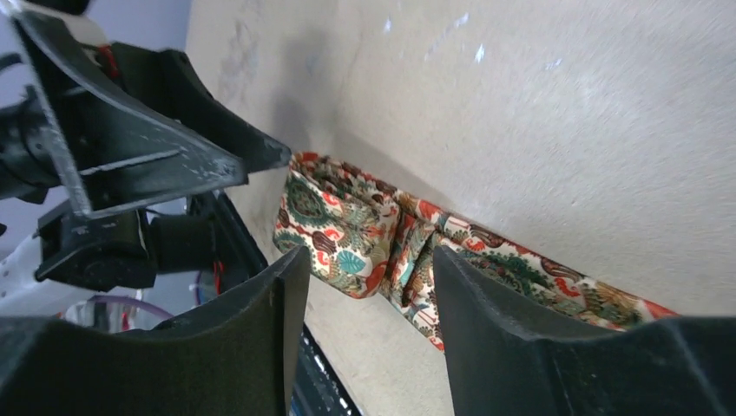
Q: Depth order question: does the point at (703,23) come after the point at (206,165) going away from the camera?
(A) Yes
(B) No
A: (B) No
Q: How far from the camera would you say the point at (485,104) is?
(A) 17 centimeters
(B) 38 centimeters
A: (A) 17 centimeters
Q: Tell me how far into the scene the point at (304,249) sits, measured from the camera.
(A) 14 centimeters
(B) 7 centimeters
A: (A) 14 centimeters
Q: Find how much deeper the point at (108,189) is than the point at (623,323) in this image.
(A) 3 centimeters
(B) 7 centimeters
(C) 4 centimeters
A: (B) 7 centimeters
Q: Estimate the distance from the camera to the point at (707,206).
(A) 12 centimeters
(B) 6 centimeters
A: (A) 12 centimeters
